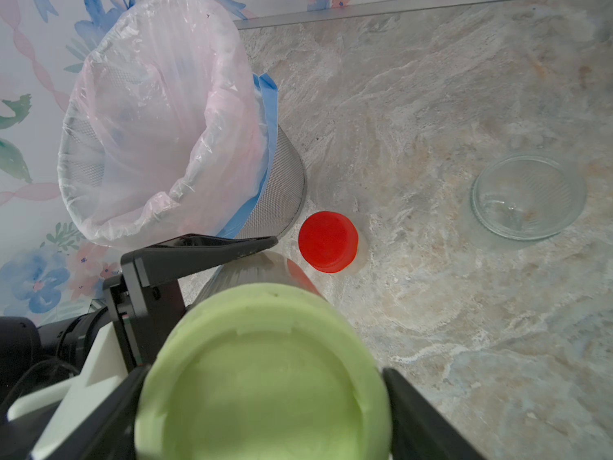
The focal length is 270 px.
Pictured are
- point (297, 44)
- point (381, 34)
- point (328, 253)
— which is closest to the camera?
point (328, 253)

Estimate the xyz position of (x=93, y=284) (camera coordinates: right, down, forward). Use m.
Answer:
(-0.547, 0.130, 0.636)

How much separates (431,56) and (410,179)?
19.1cm

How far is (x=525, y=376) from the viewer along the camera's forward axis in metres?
0.36

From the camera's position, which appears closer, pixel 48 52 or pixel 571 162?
pixel 571 162

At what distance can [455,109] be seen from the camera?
1.445 ft

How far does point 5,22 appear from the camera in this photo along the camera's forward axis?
40.4cm

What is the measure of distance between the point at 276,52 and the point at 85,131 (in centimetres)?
41.0

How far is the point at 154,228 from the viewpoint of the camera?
0.790 ft

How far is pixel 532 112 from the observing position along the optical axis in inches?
16.08

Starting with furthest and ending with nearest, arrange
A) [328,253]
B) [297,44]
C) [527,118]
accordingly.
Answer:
[297,44], [527,118], [328,253]

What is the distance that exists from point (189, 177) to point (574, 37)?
52.0cm

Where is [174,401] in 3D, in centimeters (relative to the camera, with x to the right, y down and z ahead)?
(-3.8, 4.6, 7.5)

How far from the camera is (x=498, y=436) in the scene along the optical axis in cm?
36.3

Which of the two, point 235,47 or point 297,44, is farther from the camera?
point 297,44

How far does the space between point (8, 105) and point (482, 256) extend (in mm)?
809

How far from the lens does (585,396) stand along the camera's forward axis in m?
0.35

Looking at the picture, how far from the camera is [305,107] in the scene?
1.737 ft

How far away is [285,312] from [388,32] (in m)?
0.56

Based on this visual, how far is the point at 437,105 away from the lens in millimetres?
450

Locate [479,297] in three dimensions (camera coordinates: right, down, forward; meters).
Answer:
(0.221, 0.082, 0.392)

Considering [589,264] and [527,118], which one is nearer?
[589,264]

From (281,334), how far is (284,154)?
1.127 ft
